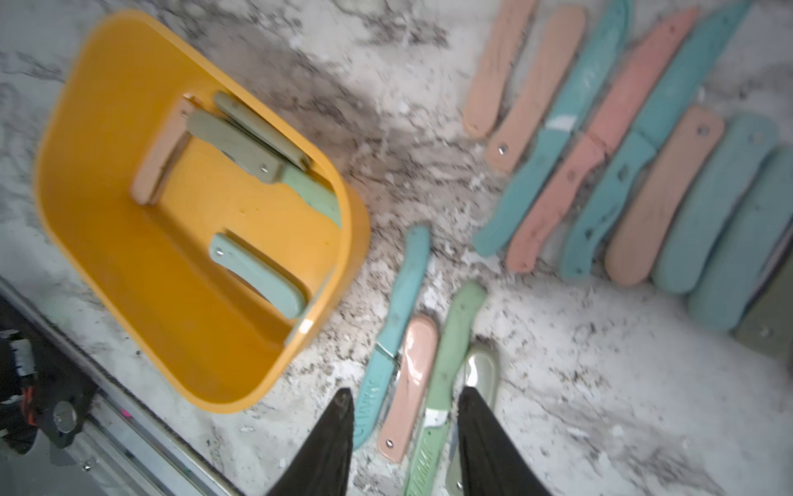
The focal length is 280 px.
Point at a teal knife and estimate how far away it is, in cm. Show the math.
Position in the image: (599, 57)
Edges: (545, 121), (571, 136)
Span in the image = √((571 - 545)² + (136 - 121)²) = 30 px
Physical span ≈ 1.7 cm
Distance from the camera = focal length × physical span / span in the image = 280 × 1.7 / 30 = 15.9 cm
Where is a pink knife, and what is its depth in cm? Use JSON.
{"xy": [651, 57], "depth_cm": 16.0}
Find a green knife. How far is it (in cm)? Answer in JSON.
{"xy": [469, 298], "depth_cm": 18.3}
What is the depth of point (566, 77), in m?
0.172
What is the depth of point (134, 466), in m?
0.264
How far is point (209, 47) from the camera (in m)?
0.242
